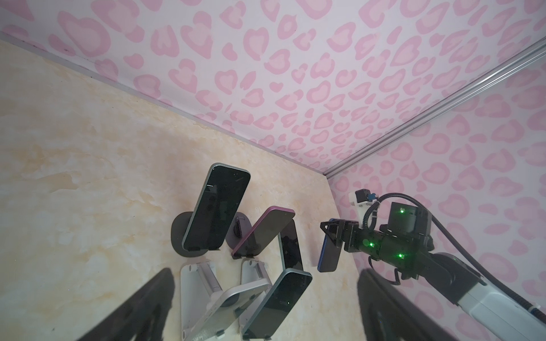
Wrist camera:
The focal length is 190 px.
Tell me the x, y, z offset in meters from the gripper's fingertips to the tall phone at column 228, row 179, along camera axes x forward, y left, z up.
[0.202, 0.057, 0.038]

